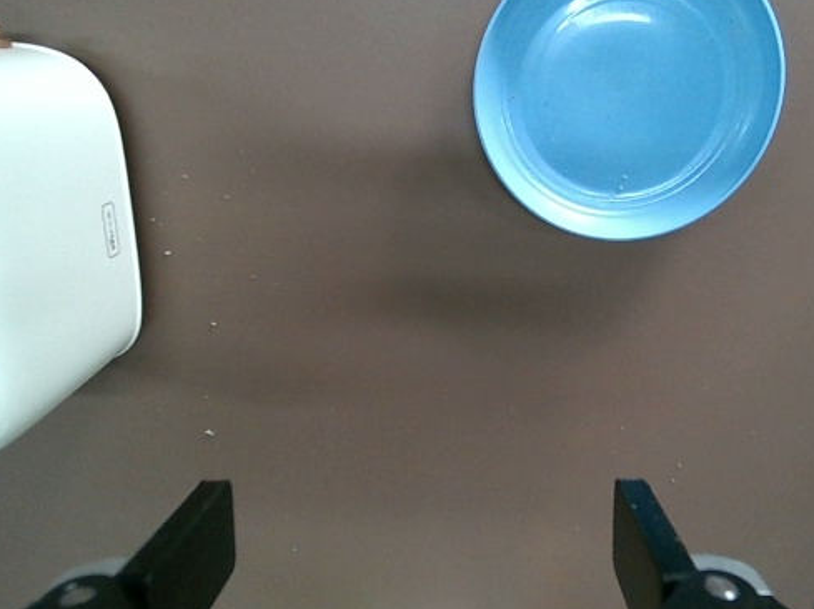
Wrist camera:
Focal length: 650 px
What's the left/right, up/down, in/out move that gets the jaws onto the white toaster? Answer in m. Return JSON. Count right and up and forward as positive. Answer: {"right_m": -0.234, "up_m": 0.039, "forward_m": 0.201}
Moving forward 0.4 m along where it's aimed, does the hand stay short of the blue plate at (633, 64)? Return JSON. Answer: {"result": false}
State the up/down offset of the blue plate from the gripper's pointing line in the gripper frame. Answer in m. Return JSON. Positive means up. Answer: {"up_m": 0.162}
Which side would I find the blue plate on relative to my fingers, left or right? Return JSON. Answer: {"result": "right"}
